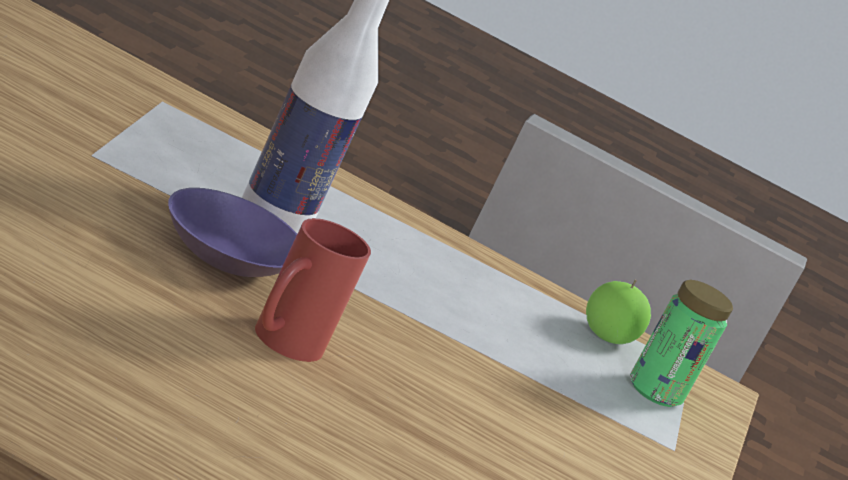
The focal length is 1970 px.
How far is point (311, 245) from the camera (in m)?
1.715
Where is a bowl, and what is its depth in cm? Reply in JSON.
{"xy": [231, 232], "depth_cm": 191.5}
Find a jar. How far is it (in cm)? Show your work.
Location: (681, 343)
Edge pixels: (650, 400), (712, 287)
Span in pixels = √((712 - 650)² + (400 - 287)²) = 129 px
Physical span ≈ 13.1 cm
Distance = focal length × physical span / span in pixels = 1970 × 13.1 / 129 = 200.1 cm
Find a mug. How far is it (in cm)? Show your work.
Location: (312, 290)
Edge pixels: (281, 354), (342, 226)
Span in pixels = √((342 - 281)² + (354 - 226)²) = 142 px
Physical span ≈ 12.8 cm
Distance = focal length × physical span / span in pixels = 1970 × 12.8 / 142 = 177.6 cm
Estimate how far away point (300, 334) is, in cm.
174.1
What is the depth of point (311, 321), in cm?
173.7
